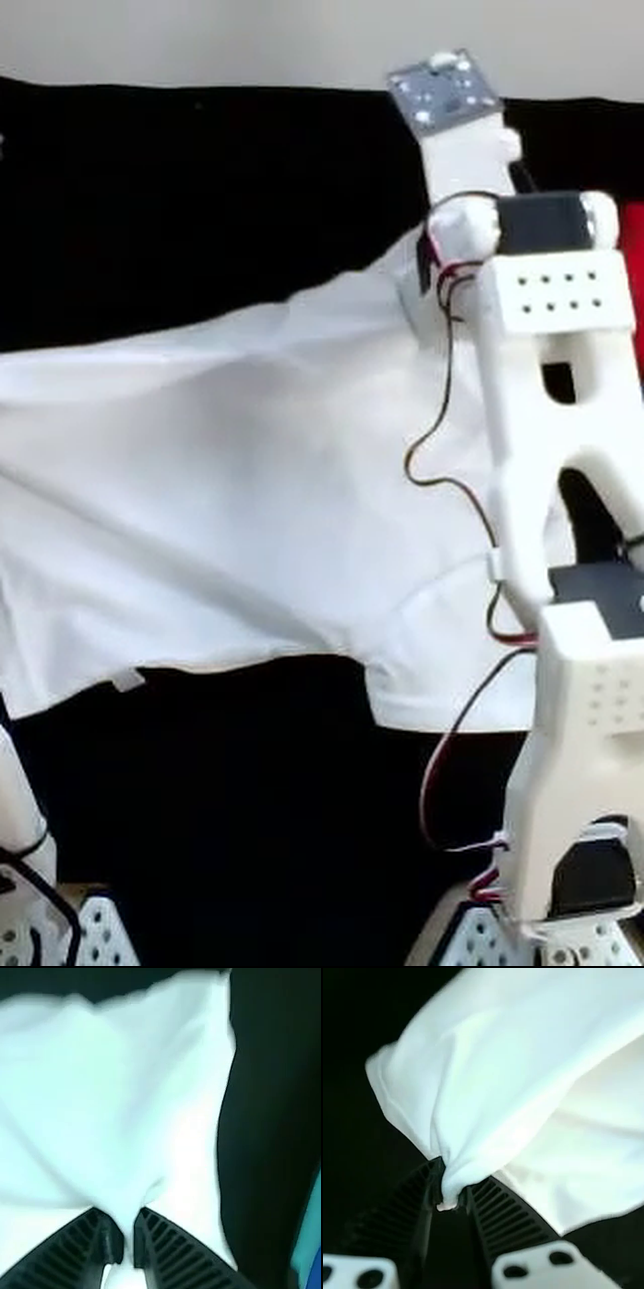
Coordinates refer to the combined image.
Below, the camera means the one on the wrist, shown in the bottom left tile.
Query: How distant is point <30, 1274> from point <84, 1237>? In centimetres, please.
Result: It's about 2cm.
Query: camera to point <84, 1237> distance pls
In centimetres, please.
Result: 11cm.
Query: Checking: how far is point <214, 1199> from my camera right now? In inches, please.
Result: 8in, roughly.
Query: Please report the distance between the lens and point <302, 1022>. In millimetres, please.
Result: 226mm or so.
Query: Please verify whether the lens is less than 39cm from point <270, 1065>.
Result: Yep.
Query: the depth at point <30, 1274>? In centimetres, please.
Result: I'd estimate 9cm.
